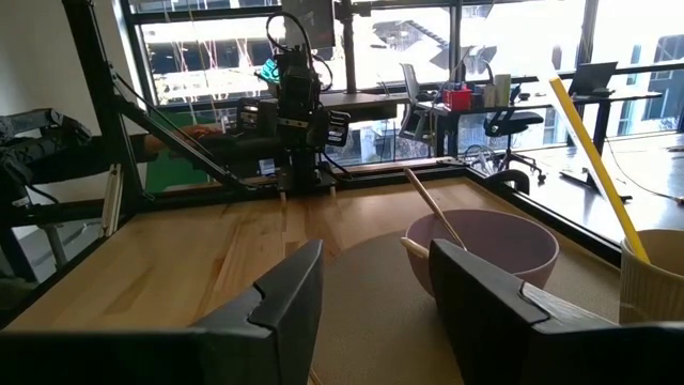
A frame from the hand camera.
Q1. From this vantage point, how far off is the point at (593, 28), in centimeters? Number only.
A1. 341.5

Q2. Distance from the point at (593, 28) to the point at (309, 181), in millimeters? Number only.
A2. 4002

